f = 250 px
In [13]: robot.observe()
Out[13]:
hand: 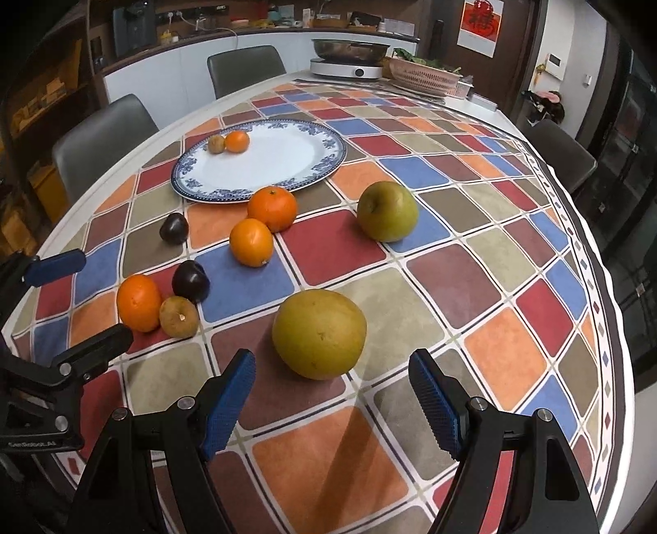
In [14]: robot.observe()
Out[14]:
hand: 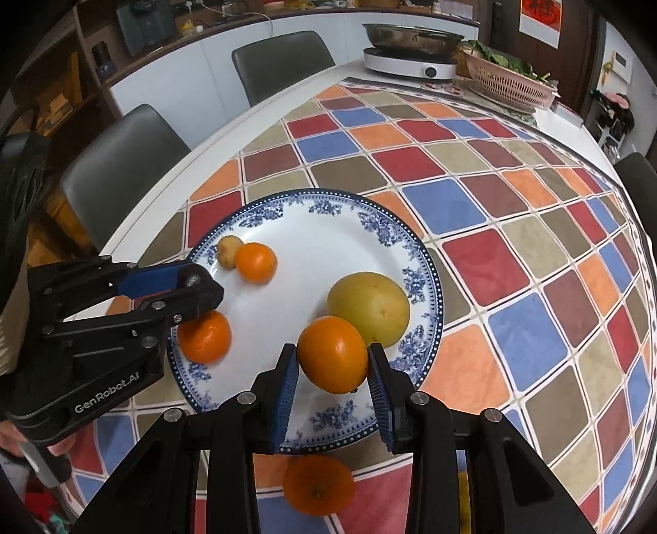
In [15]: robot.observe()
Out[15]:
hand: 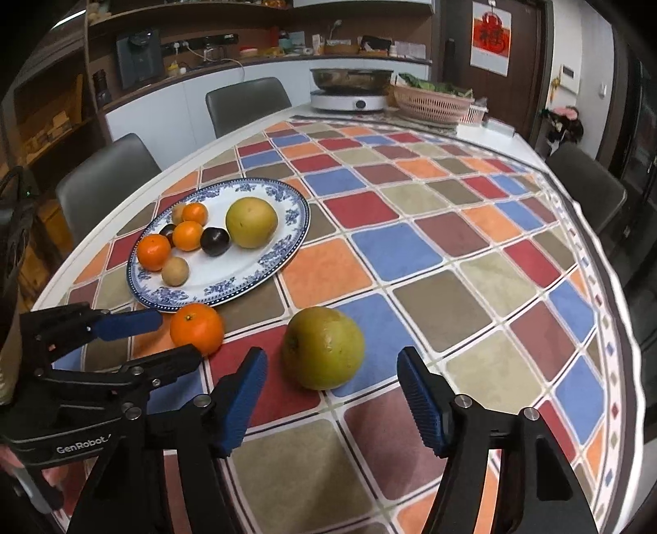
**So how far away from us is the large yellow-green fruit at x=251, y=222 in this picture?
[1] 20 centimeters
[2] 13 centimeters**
1

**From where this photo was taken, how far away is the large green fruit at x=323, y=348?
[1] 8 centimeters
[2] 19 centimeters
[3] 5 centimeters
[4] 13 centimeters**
4

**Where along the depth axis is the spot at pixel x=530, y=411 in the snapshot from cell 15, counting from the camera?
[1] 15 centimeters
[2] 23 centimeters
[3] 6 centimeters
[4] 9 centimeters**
3

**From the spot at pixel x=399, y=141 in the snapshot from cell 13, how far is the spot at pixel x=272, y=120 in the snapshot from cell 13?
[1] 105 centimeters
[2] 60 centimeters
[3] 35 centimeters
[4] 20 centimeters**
4

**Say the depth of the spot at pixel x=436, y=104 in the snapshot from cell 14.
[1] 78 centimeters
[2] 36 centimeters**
2

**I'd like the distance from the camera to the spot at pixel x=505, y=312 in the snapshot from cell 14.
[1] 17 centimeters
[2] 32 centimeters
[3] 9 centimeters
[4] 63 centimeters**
1

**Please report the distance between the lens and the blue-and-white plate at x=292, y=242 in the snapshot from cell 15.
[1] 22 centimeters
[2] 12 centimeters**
1

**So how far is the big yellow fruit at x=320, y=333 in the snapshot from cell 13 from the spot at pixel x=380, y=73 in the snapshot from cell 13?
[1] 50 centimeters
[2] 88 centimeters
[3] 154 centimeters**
2

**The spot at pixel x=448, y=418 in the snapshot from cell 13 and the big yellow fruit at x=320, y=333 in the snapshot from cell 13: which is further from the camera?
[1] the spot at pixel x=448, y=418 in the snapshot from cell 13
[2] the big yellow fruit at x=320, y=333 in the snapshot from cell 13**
2

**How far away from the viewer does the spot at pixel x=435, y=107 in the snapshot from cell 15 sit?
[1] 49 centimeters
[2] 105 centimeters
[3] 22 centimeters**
1

